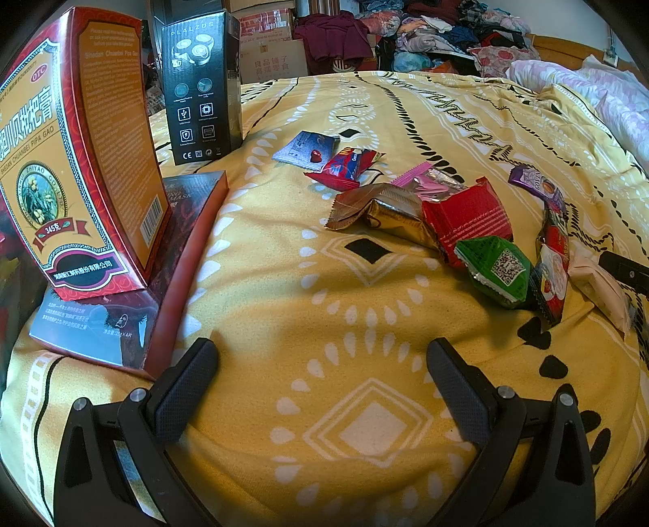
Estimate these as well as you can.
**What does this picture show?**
A robot's gripper is over a bed with a patterned cover, where some boxes and a scatter of small wrapped snacks are lying, with piled clothes in the background.

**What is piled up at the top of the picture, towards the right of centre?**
It is a heap of folded clothes and fabrics.

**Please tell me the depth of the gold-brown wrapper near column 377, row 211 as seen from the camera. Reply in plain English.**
It's 136mm away.

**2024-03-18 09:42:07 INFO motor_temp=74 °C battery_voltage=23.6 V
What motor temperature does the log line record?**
The log line records a motor temperature of 74 °C.

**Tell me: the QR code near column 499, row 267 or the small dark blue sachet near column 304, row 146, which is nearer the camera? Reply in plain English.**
Going with the QR code.

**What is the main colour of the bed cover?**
Mustard yellow

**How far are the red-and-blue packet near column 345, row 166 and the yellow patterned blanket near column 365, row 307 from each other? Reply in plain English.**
Approximately 116mm.

